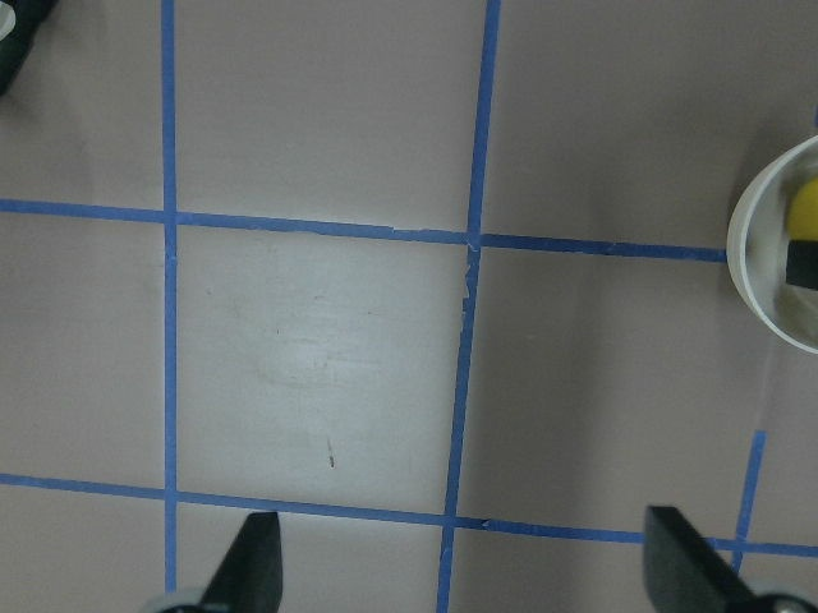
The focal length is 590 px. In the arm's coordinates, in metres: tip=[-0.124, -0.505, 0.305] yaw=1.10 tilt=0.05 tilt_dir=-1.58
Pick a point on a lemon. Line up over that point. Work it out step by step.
Lemon: at (796, 216)
Spot straight below the gripper: (449, 326)
Gap right in the picture ≈ 0.251 m
Gap up in the picture ≈ 0.082 m
Picture right, in the arm's axes = (cos(yaw), sin(yaw)) = (cos(1.10), sin(1.10)) = (0.454, 0.891)
Picture up, in the arm's axes = (-sin(yaw), cos(yaw)) = (-0.891, 0.454)
Move = gap right * picture right + gap up * picture up = 0.251 * (0.454, 0.891) + 0.082 * (-0.891, 0.454) = (0.041, 0.261) m
Goal = tip + move = (-0.124, -0.505) + (0.041, 0.261) = (-0.083, -0.244) m
Distance to move = sqrt(0.041^2 + 0.261^2) = 0.264 m
Lined up before the move (within 0.02 m)? 0.264 >= 0.02, so no
